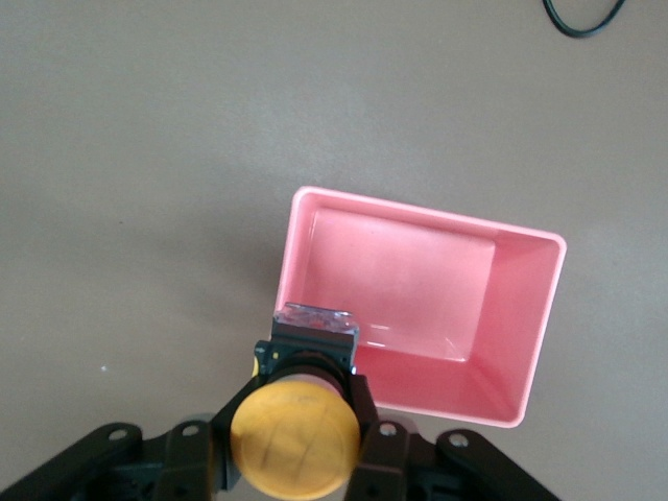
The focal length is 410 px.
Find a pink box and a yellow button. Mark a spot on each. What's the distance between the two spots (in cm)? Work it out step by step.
Pink box: pixel (449, 292), depth ≈ 28.3 cm
Yellow button: pixel (295, 430), depth ≈ 11.5 cm
Offset across the image ≈ 9.3 cm
Depth offset = 28.3 - 11.5 = 16.8 cm
Distance = √(offset across the image² + depth offset²) = √(9.3² + 16.8²) = 19.2 cm
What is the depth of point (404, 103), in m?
0.270
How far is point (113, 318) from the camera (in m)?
0.284
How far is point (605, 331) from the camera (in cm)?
29.0
